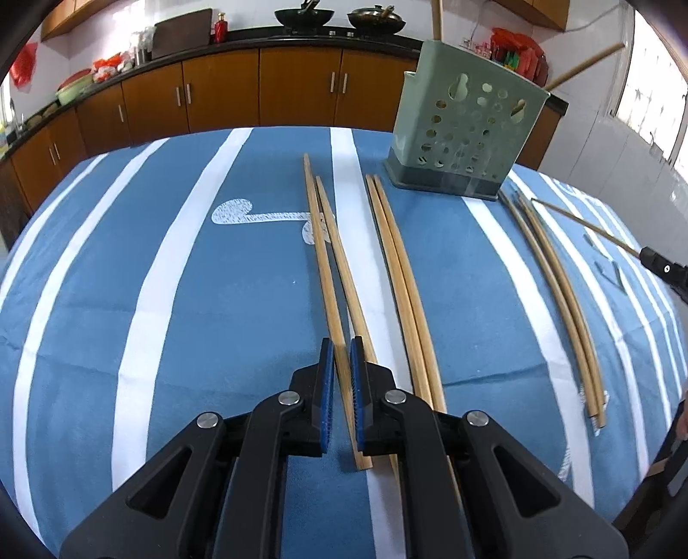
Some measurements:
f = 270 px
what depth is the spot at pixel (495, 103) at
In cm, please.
Somewhere near 16.0 cm.
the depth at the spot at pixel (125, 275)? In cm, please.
Roughly 13.8 cm.
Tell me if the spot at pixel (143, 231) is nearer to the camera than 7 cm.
no
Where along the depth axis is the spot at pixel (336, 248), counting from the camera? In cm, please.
Roughly 16.9 cm from the viewpoint.
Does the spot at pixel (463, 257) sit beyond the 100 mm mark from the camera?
yes
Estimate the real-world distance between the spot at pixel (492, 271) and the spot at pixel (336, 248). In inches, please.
approx 4.7 in
